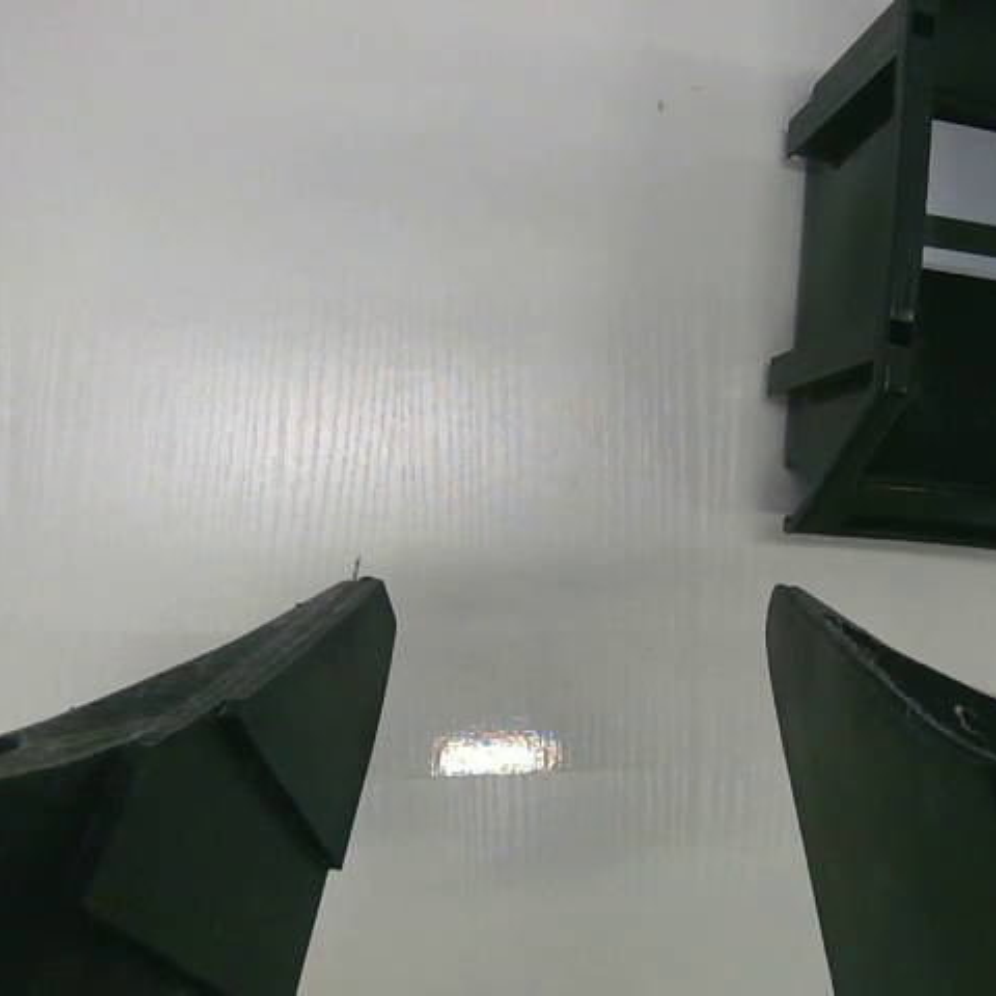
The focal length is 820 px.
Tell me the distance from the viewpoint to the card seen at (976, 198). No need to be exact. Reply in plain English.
I'd estimate 309 mm.

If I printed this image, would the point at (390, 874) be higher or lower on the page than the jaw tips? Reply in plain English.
In the image, the point at (390, 874) appears lower than the jaw tips.

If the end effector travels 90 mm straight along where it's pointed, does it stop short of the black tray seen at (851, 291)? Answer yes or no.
Yes.

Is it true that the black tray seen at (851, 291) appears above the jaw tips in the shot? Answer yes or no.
Yes.

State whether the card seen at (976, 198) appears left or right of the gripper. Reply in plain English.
right

